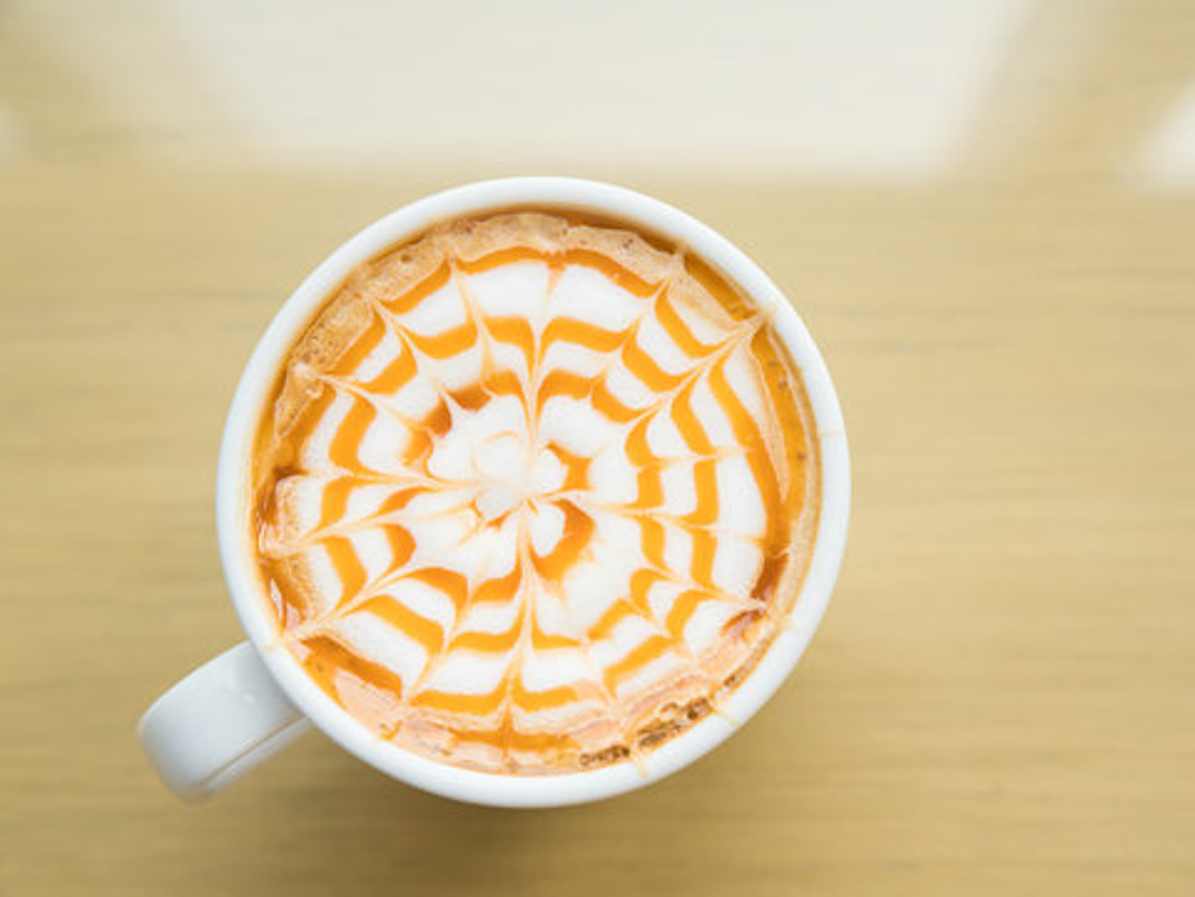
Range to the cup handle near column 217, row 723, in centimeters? approximately 22.8 centimeters
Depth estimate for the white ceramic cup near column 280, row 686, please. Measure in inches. approximately 8.9 inches
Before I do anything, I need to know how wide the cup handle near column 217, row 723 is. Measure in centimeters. approximately 1.7 centimeters
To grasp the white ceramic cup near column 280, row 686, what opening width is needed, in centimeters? approximately 9.2 centimeters
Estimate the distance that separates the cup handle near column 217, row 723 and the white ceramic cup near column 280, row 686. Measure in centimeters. approximately 1.2 centimeters
